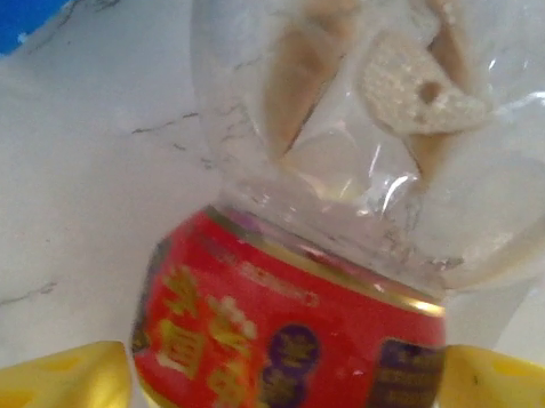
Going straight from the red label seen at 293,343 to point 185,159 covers 53 mm.
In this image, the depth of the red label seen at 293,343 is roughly 76 mm.
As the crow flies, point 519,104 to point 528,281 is 47 mm.
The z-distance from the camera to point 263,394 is 76 mm.
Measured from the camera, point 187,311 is 80 mm away.
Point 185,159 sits 108 mm from the camera.
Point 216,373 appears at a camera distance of 77 mm.
